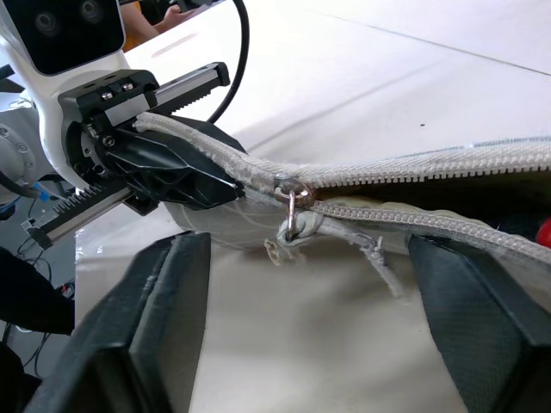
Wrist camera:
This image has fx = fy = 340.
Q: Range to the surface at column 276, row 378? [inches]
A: about 6.1 inches
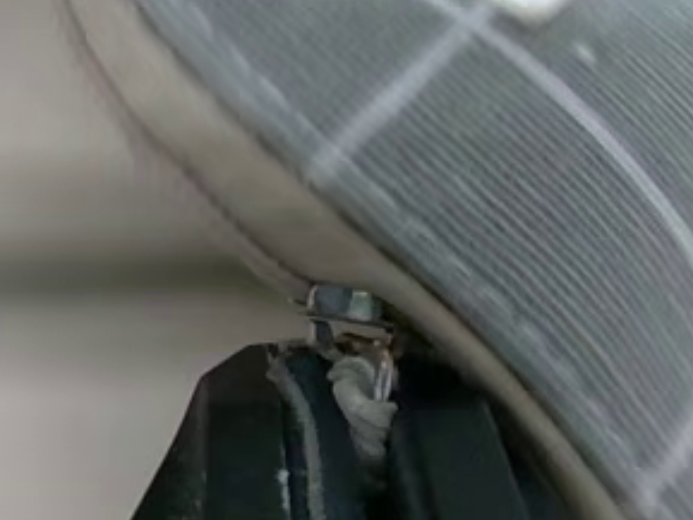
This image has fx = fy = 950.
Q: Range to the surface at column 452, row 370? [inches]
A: about 3.0 inches
